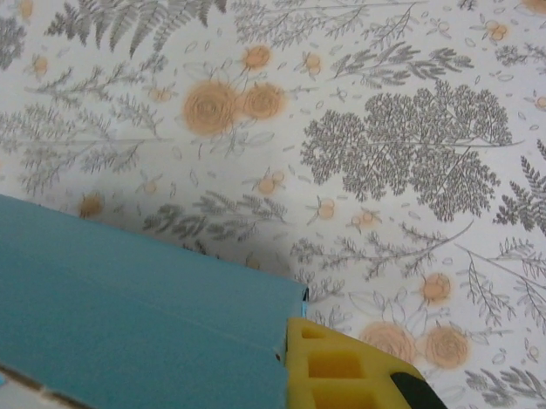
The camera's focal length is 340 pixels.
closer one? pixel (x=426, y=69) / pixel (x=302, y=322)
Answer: Pixel (x=302, y=322).
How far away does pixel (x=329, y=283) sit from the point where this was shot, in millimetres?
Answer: 240 millimeters.
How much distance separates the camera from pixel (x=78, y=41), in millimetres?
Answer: 289 millimeters.
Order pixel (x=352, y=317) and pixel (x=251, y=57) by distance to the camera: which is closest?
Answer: Pixel (x=352, y=317).
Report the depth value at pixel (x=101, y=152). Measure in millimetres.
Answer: 270 millimeters.
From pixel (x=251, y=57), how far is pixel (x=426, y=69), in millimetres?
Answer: 138 millimeters.
